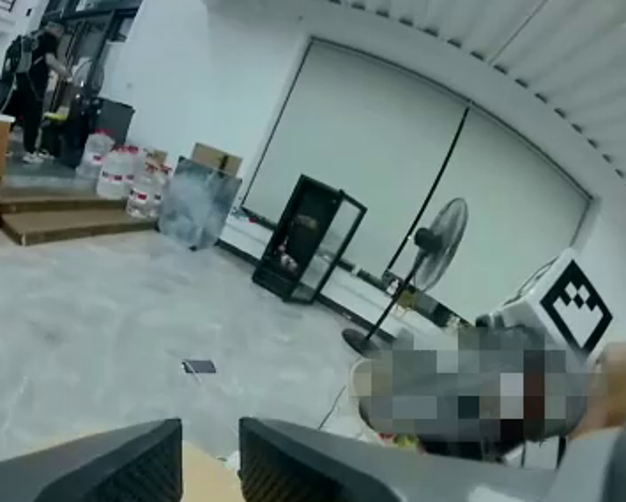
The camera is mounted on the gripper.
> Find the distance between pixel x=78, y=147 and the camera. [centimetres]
223.1 cm.
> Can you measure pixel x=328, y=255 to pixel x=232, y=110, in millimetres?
1957 mm.
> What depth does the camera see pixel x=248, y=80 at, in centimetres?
282.5 cm.
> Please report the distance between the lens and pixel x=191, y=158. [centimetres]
293.8 cm.
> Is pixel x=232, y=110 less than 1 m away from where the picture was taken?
No.
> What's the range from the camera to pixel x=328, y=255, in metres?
2.761 m.
